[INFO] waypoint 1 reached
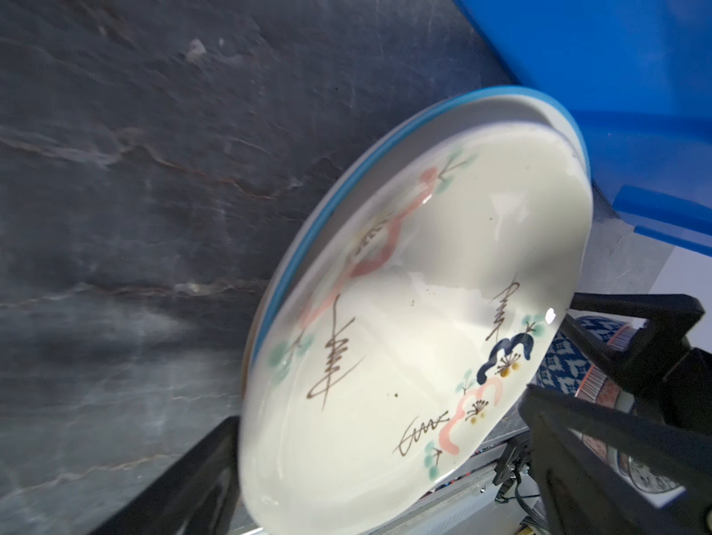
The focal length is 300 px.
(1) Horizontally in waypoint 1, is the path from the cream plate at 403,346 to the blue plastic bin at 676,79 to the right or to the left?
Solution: Right.
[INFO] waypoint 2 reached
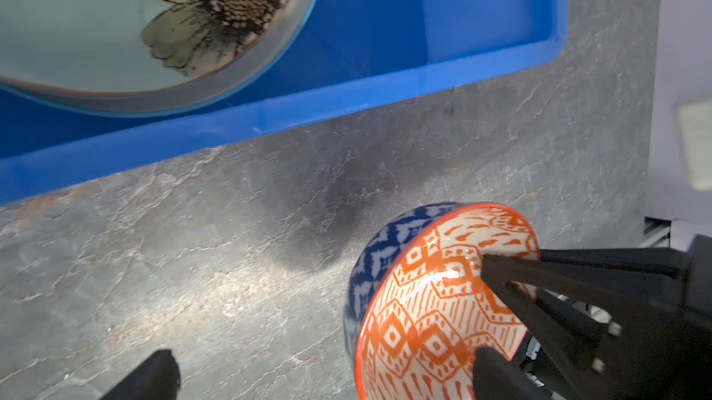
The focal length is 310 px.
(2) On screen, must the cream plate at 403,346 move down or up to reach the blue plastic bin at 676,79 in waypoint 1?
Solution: Up.
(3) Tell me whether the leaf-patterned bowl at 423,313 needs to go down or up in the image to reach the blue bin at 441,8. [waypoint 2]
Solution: Up.
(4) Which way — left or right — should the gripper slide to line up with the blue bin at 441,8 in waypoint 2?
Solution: Right.
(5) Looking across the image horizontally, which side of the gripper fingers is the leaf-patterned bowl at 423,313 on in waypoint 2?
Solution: Right.
